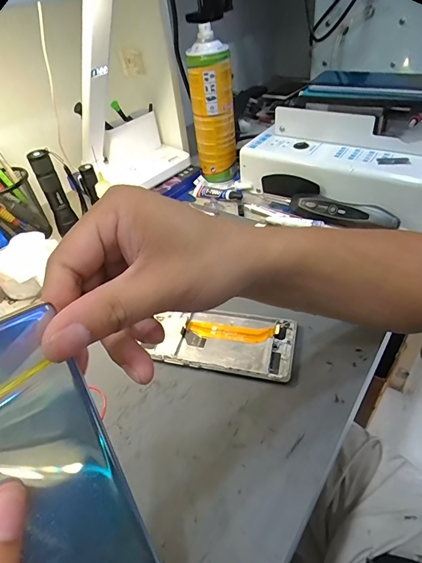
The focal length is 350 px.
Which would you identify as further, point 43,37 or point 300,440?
point 43,37

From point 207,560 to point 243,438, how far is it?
0.082 metres

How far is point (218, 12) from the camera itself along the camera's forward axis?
58.3cm

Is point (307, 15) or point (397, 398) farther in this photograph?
point (397, 398)

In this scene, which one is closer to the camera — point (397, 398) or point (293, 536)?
point (293, 536)

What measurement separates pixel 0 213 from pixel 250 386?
1.402 feet

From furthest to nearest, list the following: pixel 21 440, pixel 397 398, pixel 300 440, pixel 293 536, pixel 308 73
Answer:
pixel 397 398 > pixel 308 73 > pixel 300 440 > pixel 293 536 > pixel 21 440

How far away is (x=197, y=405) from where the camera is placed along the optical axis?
30.5cm

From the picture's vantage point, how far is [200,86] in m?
0.529

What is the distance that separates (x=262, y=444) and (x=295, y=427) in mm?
31

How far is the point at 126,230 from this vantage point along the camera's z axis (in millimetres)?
153

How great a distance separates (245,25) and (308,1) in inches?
8.73

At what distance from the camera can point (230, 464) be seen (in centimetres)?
26.6

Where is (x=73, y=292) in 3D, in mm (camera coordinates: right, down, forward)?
(-60, 5, 151)

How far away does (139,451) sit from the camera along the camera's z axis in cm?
27.9

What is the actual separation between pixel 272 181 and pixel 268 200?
39 millimetres

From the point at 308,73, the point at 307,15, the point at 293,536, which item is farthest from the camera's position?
the point at 308,73

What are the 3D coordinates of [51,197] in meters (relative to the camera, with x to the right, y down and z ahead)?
(-0.217, -0.115, 0.476)

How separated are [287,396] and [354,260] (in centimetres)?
14.0

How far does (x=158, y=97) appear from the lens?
60.3cm

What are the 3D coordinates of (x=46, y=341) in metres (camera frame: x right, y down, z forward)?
(-0.060, 0.022, 0.128)

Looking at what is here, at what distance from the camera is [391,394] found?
1.154 meters

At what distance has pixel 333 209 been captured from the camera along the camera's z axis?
1.517 ft
